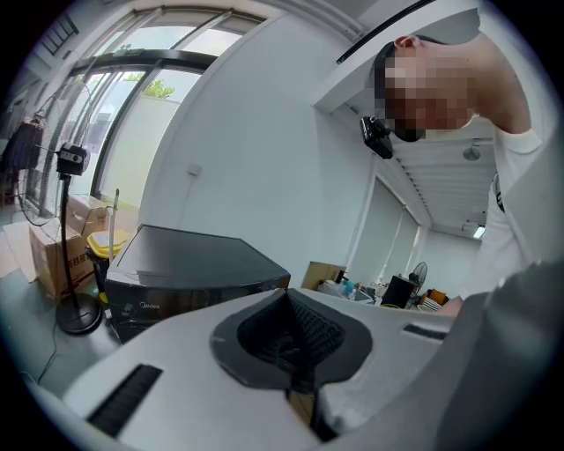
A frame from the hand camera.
the machine at (185, 269) camera depth (cm):
33
the spot at pixel (299, 141) depth estimate (cm):
122
straight-line distance the spot at pixel (348, 177) to the machine at (185, 269) (cm):
178
the spot at pixel (278, 269) ↔ the spot at pixel (352, 247) distance (cm):
150
farther from viewpoint the spot at pixel (349, 223) vs the spot at pixel (191, 303):
spot at pixel (349, 223)
the spot at pixel (278, 269) or the spot at pixel (348, 177) in front:
spot at pixel (278, 269)
the spot at pixel (352, 247) z distance from camera (cm):
170
